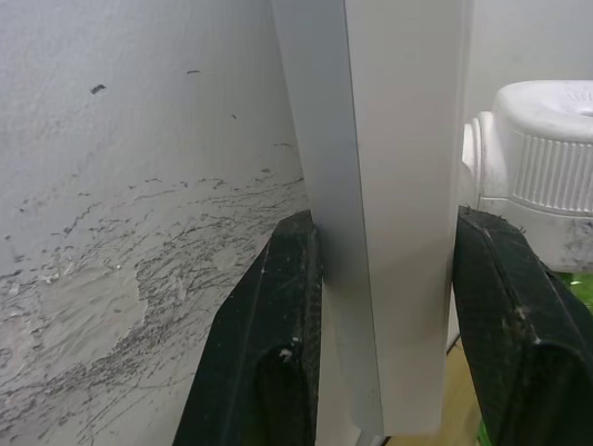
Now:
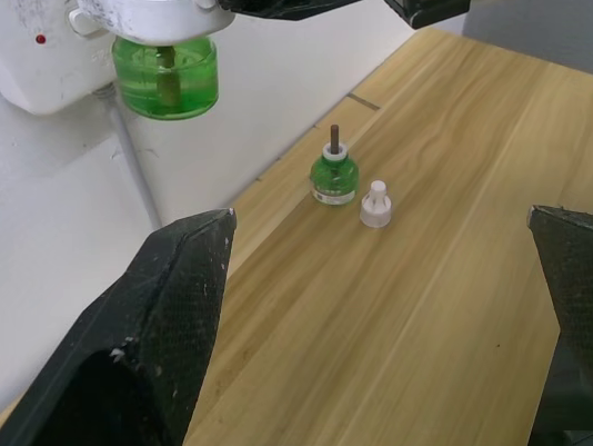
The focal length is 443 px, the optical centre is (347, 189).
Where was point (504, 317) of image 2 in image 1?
out of view
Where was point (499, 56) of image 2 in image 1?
out of view
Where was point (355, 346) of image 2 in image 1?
out of view
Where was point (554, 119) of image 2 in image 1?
out of view
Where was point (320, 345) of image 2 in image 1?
out of view
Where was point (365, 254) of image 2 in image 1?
out of view
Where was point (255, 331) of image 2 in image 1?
out of view
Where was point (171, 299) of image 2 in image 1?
on the gripper
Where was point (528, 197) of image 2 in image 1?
out of view
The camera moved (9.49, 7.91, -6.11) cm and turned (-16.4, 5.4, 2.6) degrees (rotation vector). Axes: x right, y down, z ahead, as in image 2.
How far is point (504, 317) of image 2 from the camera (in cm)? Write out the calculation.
In image 1: out of view, so can't triangulate
Depth by eye ≈ 34.0 cm
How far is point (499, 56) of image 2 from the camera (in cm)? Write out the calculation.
In image 1: out of view, so can't triangulate
Depth by eye ≈ 62.1 cm
